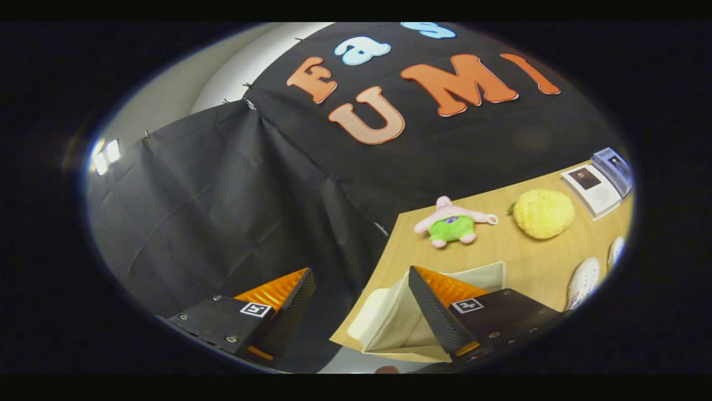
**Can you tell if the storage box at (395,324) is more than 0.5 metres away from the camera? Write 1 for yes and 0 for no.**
0

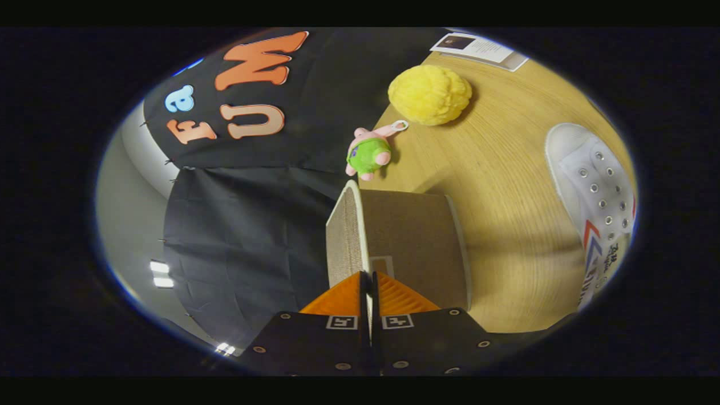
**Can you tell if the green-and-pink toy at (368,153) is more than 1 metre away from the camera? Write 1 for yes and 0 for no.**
0

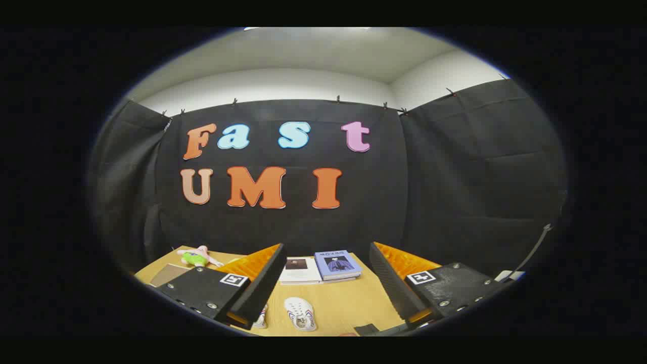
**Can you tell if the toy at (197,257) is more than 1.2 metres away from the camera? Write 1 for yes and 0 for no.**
0

